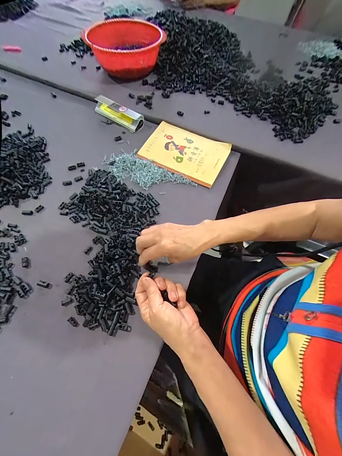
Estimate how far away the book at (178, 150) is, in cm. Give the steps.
Edges: (150, 135), (222, 167)
True size: about 20.1 cm
Apparent size = sqrt((222 - 150)^2 + (167 - 135)^2) = 79 px
Focal length: about 180 px
Depth = focal length * true size / apparent size = 180 * 20.1 / 79 = 45.8 cm
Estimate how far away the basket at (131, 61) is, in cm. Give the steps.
Edges: (82, 38), (166, 38)
True size: about 26.4 cm
Apparent size = 166 - 82 = 84 px
Depth = focal length * true size / apparent size = 180 * 26.4 / 84 = 56.6 cm
